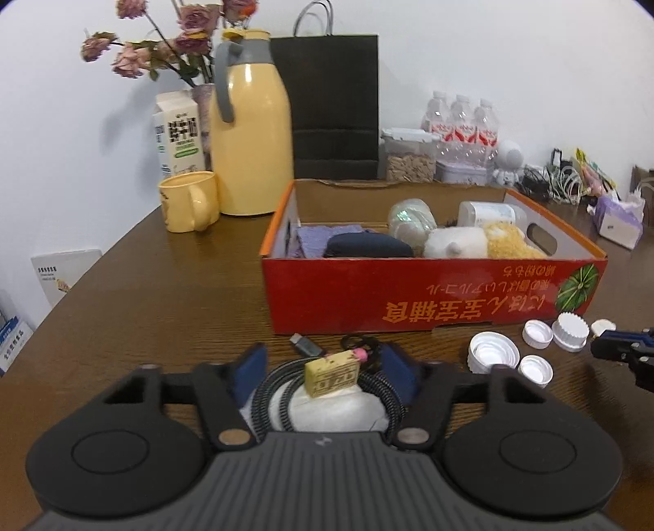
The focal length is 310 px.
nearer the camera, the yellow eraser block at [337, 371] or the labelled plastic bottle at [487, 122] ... the yellow eraser block
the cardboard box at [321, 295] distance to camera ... 0.214 meters
